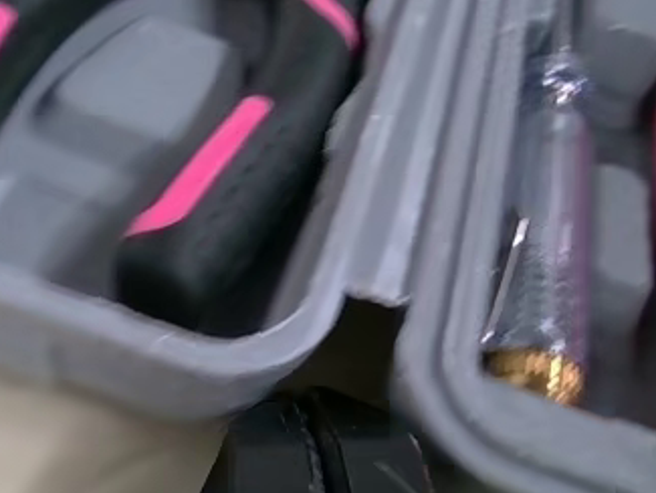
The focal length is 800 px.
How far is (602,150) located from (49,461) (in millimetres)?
99

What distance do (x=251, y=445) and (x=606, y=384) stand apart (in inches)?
1.98

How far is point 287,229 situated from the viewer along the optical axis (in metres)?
0.10

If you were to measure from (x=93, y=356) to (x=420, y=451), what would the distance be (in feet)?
0.11

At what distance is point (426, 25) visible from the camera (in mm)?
123

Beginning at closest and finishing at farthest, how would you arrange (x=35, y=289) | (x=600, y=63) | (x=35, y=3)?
1. (x=35, y=289)
2. (x=35, y=3)
3. (x=600, y=63)

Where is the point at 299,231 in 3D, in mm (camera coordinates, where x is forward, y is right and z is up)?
(99, -4, 2)

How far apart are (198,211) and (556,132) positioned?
61 millimetres

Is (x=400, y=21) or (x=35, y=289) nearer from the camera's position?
(x=35, y=289)

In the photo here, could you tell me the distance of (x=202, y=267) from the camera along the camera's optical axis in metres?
0.09

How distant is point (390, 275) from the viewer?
0.302ft

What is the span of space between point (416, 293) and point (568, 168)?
1.61 inches

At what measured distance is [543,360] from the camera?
0.10 metres

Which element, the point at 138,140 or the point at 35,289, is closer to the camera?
the point at 35,289

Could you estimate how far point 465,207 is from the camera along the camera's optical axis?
10.4 cm

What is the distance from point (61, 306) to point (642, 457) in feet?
0.21

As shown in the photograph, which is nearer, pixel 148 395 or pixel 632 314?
pixel 148 395

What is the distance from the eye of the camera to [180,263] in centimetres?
8.5

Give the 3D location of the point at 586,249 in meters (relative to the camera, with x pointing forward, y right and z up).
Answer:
(0.113, 0.035, -0.001)

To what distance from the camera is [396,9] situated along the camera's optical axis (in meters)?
0.12

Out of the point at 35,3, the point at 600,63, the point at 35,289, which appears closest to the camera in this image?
the point at 35,289

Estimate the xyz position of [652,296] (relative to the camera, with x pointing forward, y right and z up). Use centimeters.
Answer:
(11.8, 4.6, -0.7)

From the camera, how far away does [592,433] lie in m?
0.09
